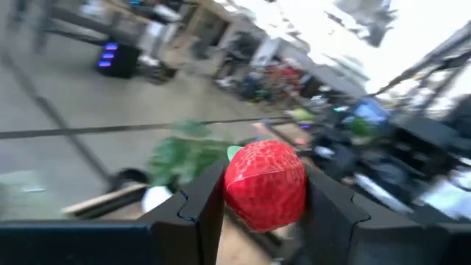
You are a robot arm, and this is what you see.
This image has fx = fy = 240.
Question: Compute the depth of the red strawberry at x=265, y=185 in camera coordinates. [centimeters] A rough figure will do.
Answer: Approximately 8 centimeters.

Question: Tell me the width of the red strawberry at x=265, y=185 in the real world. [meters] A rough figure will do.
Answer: Approximately 0.03 meters.

